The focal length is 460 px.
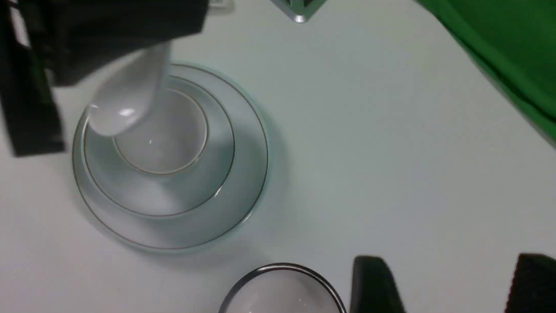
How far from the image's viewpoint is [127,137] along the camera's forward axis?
376mm

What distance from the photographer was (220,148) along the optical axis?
1.348 feet

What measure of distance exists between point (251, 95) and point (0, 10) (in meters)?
0.308

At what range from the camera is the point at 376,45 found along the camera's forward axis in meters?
0.519

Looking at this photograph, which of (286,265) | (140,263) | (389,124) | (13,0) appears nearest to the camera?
(13,0)

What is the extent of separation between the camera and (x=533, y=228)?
49.9 centimetres

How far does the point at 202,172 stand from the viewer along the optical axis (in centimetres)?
40.3

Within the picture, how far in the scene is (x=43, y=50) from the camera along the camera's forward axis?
20.1 centimetres

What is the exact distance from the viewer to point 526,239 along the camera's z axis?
0.495 metres

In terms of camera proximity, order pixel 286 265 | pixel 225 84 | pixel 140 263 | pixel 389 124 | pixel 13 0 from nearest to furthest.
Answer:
pixel 13 0 → pixel 286 265 → pixel 140 263 → pixel 225 84 → pixel 389 124

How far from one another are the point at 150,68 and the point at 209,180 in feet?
0.482

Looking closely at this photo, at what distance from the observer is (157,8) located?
0.221m

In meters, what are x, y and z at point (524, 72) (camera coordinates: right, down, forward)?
(0.275, -0.094, 0.517)

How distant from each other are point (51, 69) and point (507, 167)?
0.469 m

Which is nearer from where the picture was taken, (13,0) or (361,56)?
(13,0)

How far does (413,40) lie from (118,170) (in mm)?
350

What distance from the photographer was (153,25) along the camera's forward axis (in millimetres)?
226

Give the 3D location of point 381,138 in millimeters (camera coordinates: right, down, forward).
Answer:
(110, -19, 494)

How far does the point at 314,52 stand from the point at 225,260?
0.783ft

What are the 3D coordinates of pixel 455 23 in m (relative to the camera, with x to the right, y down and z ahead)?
(0.202, -0.151, 0.528)

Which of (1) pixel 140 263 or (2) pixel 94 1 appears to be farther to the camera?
(1) pixel 140 263

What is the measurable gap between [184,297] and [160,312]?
24 millimetres

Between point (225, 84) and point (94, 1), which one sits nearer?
point (94, 1)
